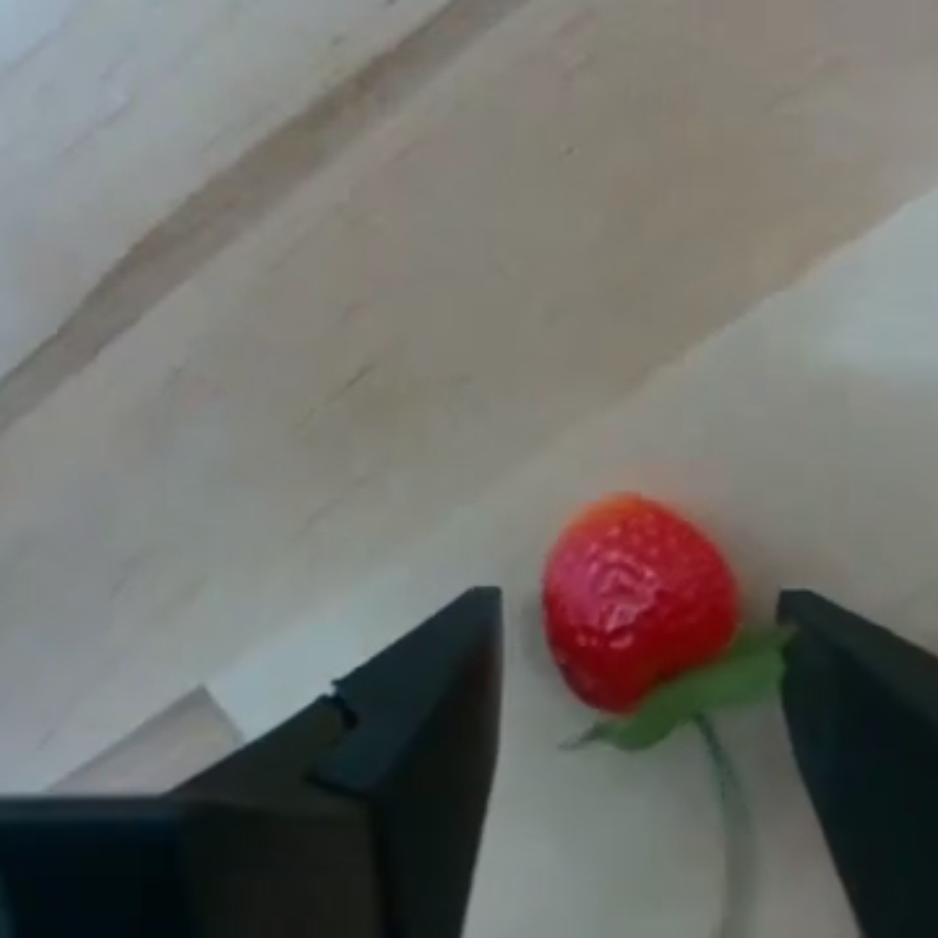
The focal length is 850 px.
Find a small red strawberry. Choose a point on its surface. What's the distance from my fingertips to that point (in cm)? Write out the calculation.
Where the fingertips would meet: pixel (643, 624), depth ≈ 11.0 cm
Small red strawberry: pixel (642, 584), depth ≈ 9.9 cm
Ahead = object depth − fingertip depth = 9.9 − 11.0 = -1.1 cm
Right of the fingertips ≈ -0.1 cm
Down from the fingertips ≈ -0.6 cm
Distance = √(ahead² + right² + down²) = √((-1.1)² + (-0.1)² + (-0.6)²) = 1.3 cm
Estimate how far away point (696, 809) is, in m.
0.118
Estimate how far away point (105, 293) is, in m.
0.108
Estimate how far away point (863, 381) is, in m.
0.102
